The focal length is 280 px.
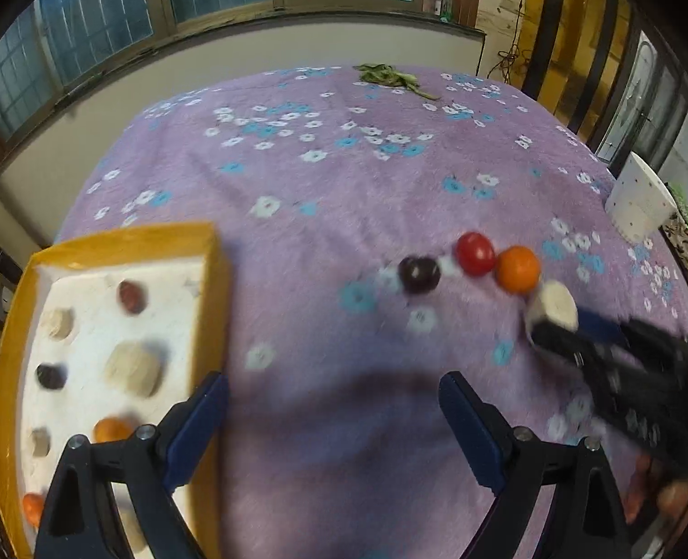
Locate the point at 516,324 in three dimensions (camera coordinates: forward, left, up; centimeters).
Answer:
(16.8, -12.2, -2.9)

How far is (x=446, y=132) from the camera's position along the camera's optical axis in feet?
0.979

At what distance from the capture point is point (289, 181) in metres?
0.238

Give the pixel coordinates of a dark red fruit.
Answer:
[132,296]

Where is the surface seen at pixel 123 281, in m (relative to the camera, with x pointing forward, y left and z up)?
(0.161, 0.164, 0.001)

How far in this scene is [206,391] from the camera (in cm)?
8.6

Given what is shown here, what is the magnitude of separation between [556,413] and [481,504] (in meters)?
0.080

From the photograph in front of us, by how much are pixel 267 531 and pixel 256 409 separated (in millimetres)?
74

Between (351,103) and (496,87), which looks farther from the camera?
(496,87)

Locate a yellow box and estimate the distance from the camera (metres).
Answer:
(210, 274), 0.144 metres

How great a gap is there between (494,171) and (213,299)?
0.297 metres

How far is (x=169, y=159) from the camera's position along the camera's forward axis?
0.269m

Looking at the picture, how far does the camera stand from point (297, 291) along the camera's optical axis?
0.179 m

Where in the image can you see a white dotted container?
(640, 205)

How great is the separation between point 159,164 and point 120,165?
91mm

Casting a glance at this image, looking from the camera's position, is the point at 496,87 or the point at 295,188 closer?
the point at 295,188

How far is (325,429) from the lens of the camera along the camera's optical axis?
0.135 meters

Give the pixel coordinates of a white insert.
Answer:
(92, 346)

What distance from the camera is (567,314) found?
129 millimetres

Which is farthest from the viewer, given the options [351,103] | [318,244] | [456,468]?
[351,103]

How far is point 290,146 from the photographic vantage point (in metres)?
0.271
